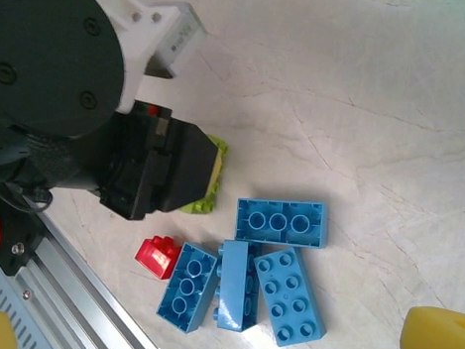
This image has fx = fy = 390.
If the light blue lego at column 192, row 283's image x-coordinate (increasing rightward) were mistakenly reported using the blue brick at column 291, row 305's, would the value be too large or too small?
too large

Were the light blue lego at column 192, row 283 and the blue brick at column 291, row 305 swapped, would the camera then see the light blue lego at column 192, row 283 to the left or right of the blue brick at column 291, row 305?
right

